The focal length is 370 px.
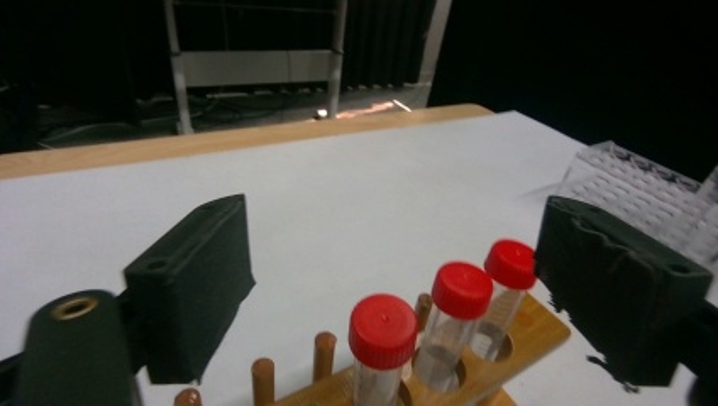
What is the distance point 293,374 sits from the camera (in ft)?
0.757

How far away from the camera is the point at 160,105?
1984mm

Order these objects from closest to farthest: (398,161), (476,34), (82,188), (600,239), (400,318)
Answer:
(600,239)
(400,318)
(82,188)
(398,161)
(476,34)

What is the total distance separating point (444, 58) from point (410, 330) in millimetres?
1688

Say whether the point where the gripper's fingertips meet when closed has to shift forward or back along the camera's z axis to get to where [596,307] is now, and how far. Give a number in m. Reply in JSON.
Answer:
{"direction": "back", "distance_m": 0.038}

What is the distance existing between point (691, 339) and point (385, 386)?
0.081 m

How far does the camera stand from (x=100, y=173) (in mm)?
377

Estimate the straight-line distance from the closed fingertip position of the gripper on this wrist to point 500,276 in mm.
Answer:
61

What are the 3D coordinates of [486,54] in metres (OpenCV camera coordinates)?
(0.497, -0.582, 1.430)

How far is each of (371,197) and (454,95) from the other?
4.506 ft

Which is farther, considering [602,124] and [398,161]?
[602,124]

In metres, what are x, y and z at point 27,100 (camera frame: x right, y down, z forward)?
(-1.423, -0.444, 1.569)

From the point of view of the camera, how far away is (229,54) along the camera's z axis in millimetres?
1642

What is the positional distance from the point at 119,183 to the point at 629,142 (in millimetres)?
1218

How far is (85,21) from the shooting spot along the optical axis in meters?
1.347

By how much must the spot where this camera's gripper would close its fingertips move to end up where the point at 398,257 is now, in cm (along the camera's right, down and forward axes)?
(2.6, 4.2, 22.0)

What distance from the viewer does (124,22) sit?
5.607 feet

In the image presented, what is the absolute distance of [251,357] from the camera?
0.237 m

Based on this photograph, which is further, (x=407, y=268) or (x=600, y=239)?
(x=407, y=268)

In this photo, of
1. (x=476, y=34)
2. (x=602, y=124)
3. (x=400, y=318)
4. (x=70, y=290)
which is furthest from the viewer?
(x=476, y=34)

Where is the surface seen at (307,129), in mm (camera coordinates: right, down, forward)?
(-81, -116, 572)

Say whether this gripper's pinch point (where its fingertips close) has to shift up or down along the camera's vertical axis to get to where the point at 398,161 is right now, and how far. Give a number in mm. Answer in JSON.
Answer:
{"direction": "up", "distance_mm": 63}

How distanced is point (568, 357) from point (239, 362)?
23.2cm

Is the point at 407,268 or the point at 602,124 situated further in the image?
the point at 602,124

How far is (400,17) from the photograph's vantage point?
2405 millimetres

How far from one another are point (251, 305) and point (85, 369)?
0.234 m

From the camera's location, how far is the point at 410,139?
1.793 ft
